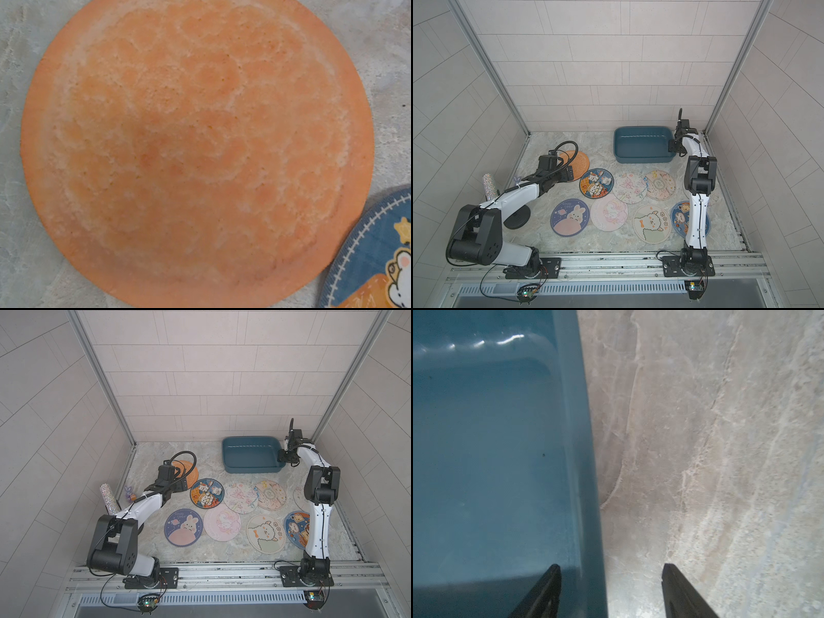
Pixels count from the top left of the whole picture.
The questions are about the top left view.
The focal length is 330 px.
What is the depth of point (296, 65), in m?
0.21
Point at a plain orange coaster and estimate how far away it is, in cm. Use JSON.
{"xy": [196, 141], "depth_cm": 18.9}
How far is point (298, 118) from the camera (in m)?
0.20
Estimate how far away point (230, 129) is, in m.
0.19
